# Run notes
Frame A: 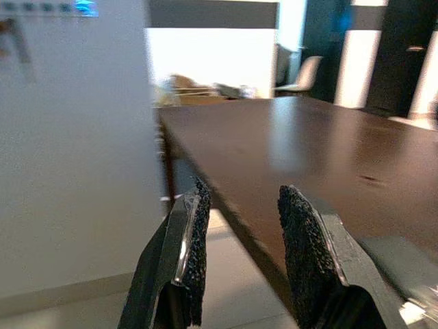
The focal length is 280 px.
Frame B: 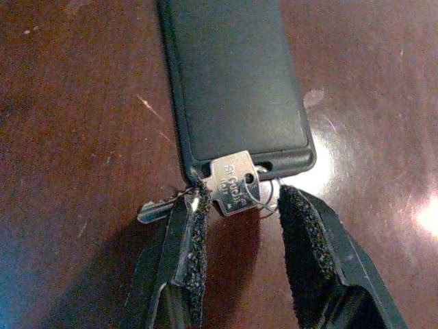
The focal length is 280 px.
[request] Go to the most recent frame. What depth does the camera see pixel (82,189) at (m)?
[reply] Measured from the camera, pixel (82,189) is 0.109 meters away.
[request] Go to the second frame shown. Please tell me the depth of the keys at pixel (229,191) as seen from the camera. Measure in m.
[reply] Relative to the camera, the keys at pixel (229,191) sit at a depth of 0.112 meters.
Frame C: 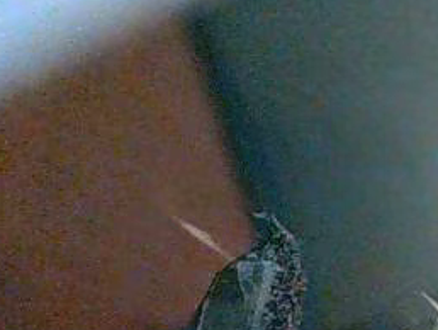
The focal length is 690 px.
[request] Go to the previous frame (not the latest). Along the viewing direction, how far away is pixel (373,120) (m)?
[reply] The depth of pixel (373,120) is 0.151 meters.
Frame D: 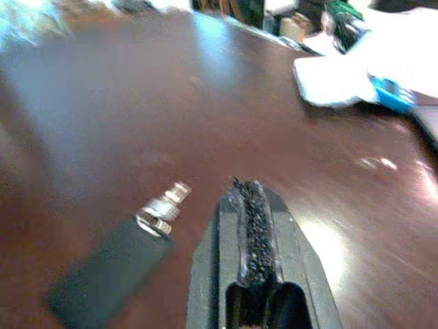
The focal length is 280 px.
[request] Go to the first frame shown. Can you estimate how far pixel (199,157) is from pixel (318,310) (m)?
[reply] The straight-line distance between pixel (318,310) and pixel (199,157) is 0.463 meters.
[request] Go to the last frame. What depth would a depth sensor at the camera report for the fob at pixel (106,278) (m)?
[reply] From where the picture was taken, the fob at pixel (106,278) is about 0.210 meters away.
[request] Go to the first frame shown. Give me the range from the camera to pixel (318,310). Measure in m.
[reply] The scene depth at pixel (318,310) is 0.072 meters.
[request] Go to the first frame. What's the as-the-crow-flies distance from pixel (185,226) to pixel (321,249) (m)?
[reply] From pixel (185,226) to pixel (321,249) it is 0.038 meters.
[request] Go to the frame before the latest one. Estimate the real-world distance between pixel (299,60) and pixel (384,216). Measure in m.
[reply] Pixel (299,60) and pixel (384,216) are 0.038 meters apart.
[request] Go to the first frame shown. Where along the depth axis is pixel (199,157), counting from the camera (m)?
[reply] Measured from the camera, pixel (199,157) is 0.527 meters away.
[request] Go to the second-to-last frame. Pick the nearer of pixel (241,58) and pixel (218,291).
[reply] Between pixel (241,58) and pixel (218,291), the one closer to the camera is pixel (218,291).
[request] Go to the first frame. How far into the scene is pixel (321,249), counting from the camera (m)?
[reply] The camera sees pixel (321,249) at a depth of 0.074 meters.
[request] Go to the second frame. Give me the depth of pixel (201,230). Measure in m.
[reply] Relative to the camera, pixel (201,230) sits at a depth of 0.085 meters.
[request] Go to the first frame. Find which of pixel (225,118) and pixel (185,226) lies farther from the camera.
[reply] Of pixel (225,118) and pixel (185,226), the one with the larger depth is pixel (225,118).
